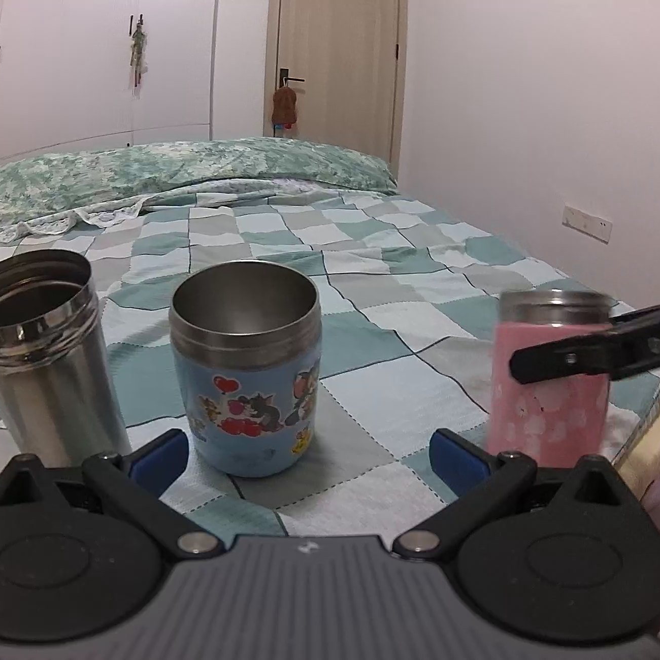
### The blue cartoon cup at (245, 322) width?
7.3 cm

### What's your best estimate of how long the blue cartoon cup at (245, 322) is?
13.0 cm

### the tall steel cup at (51, 420) vs the blue cartoon cup at (245, 322), which is further away
the blue cartoon cup

### How far back from the lens is the pink cup at (550, 420)?
17.5 cm

